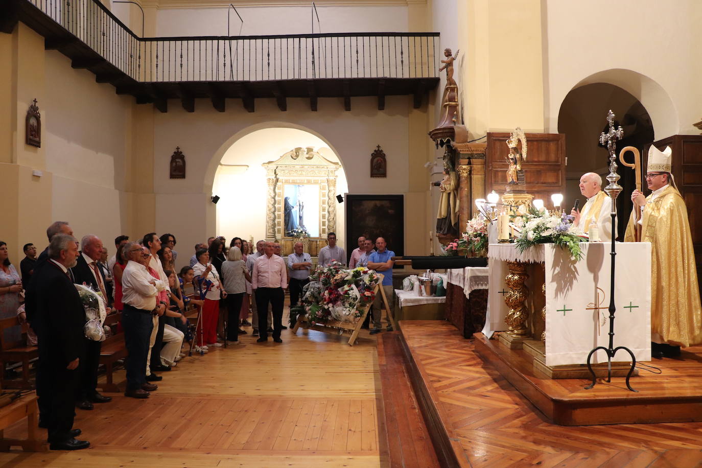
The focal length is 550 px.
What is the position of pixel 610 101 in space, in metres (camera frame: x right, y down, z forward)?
(4.74, -2.42, 10.09)

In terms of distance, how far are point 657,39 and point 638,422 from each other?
260 inches

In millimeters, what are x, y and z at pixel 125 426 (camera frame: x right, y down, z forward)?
(-1790, 1530, 4379)

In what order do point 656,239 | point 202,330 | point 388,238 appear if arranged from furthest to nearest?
point 388,238 > point 202,330 > point 656,239

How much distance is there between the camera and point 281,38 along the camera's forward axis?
11617 mm

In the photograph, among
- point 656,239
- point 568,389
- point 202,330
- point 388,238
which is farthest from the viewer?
point 388,238

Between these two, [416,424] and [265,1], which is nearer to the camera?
[416,424]

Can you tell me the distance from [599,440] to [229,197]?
548 inches

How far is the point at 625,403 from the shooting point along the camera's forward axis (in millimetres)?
3375

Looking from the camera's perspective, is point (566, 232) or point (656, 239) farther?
point (656, 239)

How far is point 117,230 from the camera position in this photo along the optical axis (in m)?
11.8

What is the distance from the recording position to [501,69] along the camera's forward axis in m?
8.13

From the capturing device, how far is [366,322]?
30.3 feet

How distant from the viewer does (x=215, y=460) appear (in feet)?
12.2

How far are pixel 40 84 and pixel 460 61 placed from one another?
6.67 meters

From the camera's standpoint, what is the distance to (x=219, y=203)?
15836 mm

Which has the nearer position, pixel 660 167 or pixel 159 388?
pixel 660 167

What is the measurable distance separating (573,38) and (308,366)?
6052 mm

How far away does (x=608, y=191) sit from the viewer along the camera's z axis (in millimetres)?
3676

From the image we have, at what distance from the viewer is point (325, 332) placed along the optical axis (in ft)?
27.1

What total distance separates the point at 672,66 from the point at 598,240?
556 cm

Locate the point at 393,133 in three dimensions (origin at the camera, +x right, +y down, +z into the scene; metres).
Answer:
(0.96, -2.26, 12.41)

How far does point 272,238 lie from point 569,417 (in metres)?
12.9
